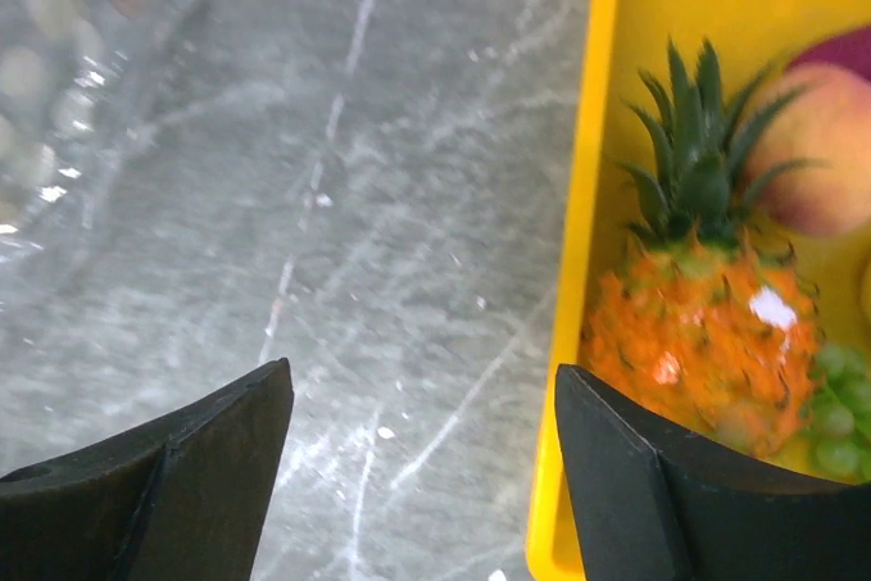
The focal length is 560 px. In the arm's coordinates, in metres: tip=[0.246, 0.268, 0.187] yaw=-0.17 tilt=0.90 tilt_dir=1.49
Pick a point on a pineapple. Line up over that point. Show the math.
Pineapple: at (701, 336)
Spot straight below the gripper: (472, 345)
Gap right in the picture ≈ 0.098 m
Gap up in the picture ≈ 0.009 m
Picture right, in the arm's axes = (cos(yaw), sin(yaw)) = (cos(-0.17), sin(-0.17)) = (0.986, -0.169)
Picture up, in the arm's axes = (-sin(yaw), cos(yaw)) = (0.169, 0.986)
Move = gap right × picture right + gap up × picture up = 0.098 × (0.986, -0.169) + 0.009 × (0.169, 0.986) = (0.098, -0.008) m
Goal = tip + move = (0.246, 0.268) + (0.098, -0.008) = (0.344, 0.260) m
Length of the move = √(0.098² + (-0.008)²) = 0.098 m
Already lined up (within 0.02 m)? 0.098 ≥ 0.02, so no
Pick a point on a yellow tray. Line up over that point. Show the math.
Yellow tray: at (757, 31)
Spot straight below the gripper: (472, 345)
Gap right in the picture ≈ 0.161 m
Gap up in the picture ≈ 0.177 m
Picture right, in the arm's axes = (cos(yaw), sin(yaw)) = (cos(-0.17), sin(-0.17)) = (0.986, -0.169)
Picture up, in the arm's axes = (-sin(yaw), cos(yaw)) = (0.169, 0.986)
Move = gap right × picture right + gap up × picture up = 0.161 × (0.986, -0.169) + 0.177 × (0.169, 0.986) = (0.189, 0.147) m
Goal = tip + move = (0.246, 0.268) + (0.189, 0.147) = (0.435, 0.415) m
Length of the move = √(0.189² + 0.147²) = 0.239 m
Already lined up (within 0.02 m)? 0.239 ≥ 0.02, so no
